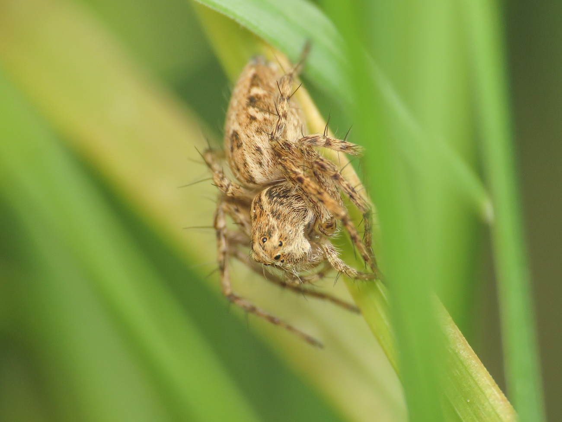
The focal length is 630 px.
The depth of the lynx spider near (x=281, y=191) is 25 mm.
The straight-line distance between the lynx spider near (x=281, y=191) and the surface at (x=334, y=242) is 3 mm.
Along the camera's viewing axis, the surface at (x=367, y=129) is 15 mm out.
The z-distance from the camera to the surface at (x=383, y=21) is 26 mm.
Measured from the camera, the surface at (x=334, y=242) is 23 mm away.
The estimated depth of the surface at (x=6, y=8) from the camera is 30 mm.
